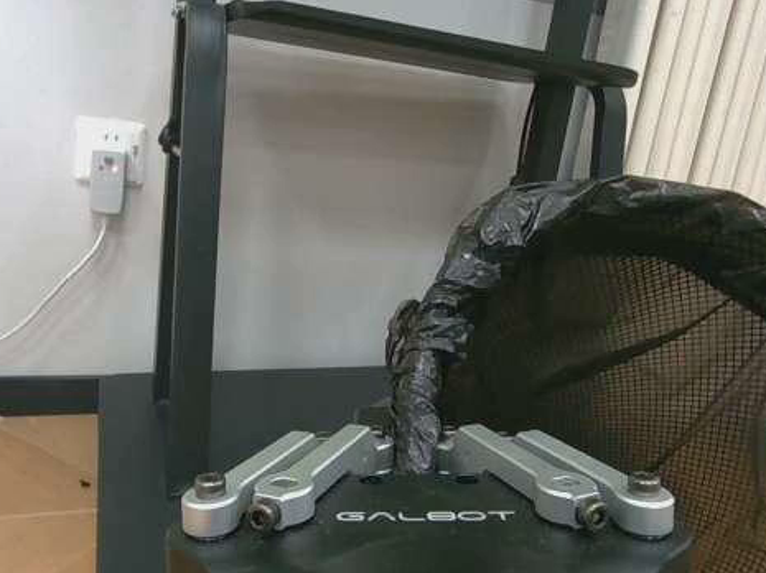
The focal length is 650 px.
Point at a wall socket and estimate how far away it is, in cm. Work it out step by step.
Pixel: (109, 132)
Edge pixels: (76, 148), (145, 153)
Size in pixels = √((145 - 76)² + (153 - 148)²) = 69 px
True size ≈ 8.8 cm
Distance = focal length × true size / size in pixels = 650 × 8.8 / 69 = 82.9 cm
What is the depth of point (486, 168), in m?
1.08
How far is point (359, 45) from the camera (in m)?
0.71
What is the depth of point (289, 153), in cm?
96.2
